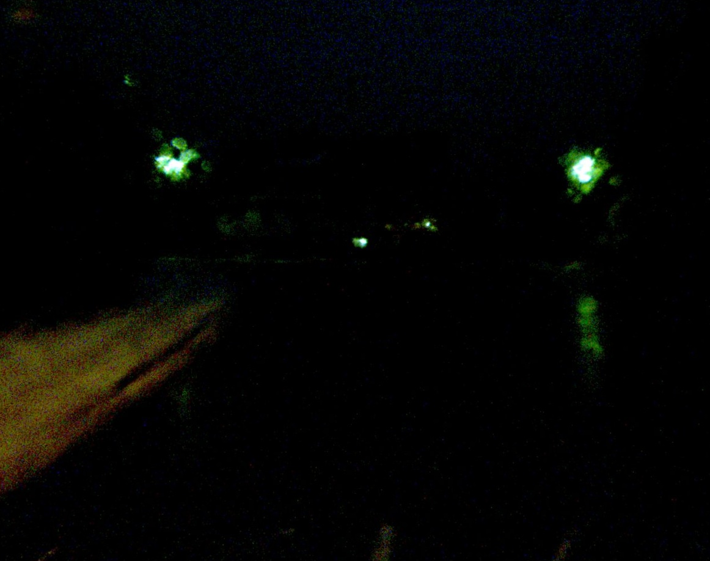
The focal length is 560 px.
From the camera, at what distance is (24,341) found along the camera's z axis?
338 inches

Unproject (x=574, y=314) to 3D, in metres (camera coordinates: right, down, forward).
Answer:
(4.29, 0.64, 10.58)

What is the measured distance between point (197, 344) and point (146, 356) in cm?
139

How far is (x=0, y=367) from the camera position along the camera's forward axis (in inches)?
271

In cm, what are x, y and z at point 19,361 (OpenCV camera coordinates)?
(-412, 98, 724)

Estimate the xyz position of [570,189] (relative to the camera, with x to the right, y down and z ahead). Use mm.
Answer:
(22489, -9496, 55918)

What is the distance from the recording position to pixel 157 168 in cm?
4308

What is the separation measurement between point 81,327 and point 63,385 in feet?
10.5

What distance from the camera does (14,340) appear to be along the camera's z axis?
858cm

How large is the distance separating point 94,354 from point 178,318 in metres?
3.70

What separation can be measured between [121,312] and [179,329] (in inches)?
95.7

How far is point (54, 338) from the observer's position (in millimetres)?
8720

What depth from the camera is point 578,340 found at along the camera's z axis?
8119 mm

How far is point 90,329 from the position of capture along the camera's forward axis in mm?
9681

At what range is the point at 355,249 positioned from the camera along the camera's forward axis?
39.1 metres

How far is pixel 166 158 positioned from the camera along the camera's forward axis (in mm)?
46856
